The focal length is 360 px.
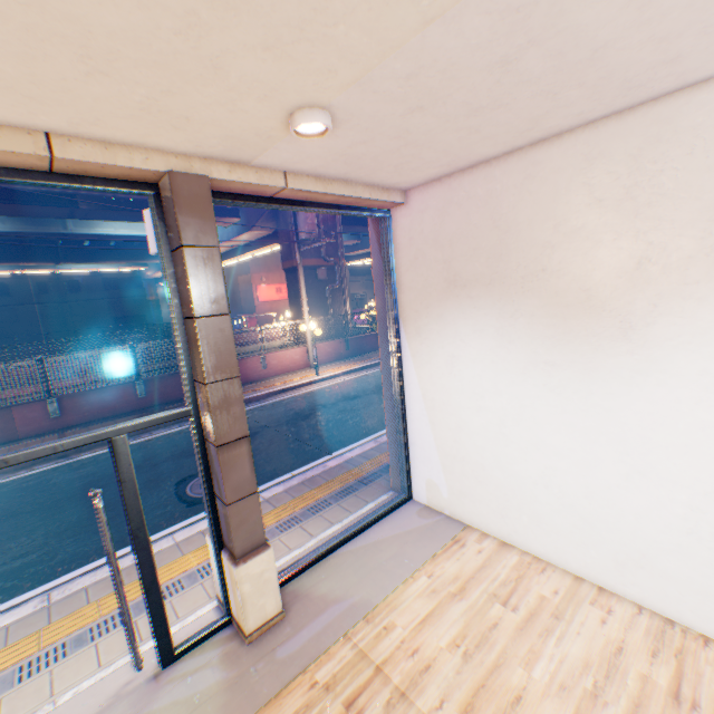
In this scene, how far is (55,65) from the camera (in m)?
1.71

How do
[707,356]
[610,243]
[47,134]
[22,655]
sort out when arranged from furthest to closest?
1. [22,655]
2. [610,243]
3. [707,356]
4. [47,134]

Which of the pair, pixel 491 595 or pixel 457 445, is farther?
pixel 457 445

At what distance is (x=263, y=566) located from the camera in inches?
137

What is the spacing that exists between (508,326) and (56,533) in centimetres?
762

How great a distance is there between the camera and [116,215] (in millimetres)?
16625

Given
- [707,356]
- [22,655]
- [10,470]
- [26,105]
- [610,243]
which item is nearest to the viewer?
[26,105]

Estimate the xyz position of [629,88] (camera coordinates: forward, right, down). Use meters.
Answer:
(2.48, 1.90, -1.87)

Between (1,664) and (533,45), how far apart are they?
656cm

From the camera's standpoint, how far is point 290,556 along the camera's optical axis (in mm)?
4527

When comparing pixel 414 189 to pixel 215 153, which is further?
pixel 414 189

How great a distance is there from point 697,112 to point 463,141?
5.29ft

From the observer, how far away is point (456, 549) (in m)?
4.38

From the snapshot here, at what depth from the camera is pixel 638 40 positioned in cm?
197

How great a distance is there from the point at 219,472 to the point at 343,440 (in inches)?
215

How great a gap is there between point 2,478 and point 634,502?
11932 mm

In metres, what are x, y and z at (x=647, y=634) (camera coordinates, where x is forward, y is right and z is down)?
(3.15, 2.56, 2.44)

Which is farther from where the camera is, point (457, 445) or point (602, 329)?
point (457, 445)

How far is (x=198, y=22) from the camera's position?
154 cm

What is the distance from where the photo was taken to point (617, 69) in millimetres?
2232

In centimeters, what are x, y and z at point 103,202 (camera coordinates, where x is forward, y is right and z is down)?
(1559, -1109, -675)

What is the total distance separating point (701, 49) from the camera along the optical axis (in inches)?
83.0

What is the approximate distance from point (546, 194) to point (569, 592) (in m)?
3.96
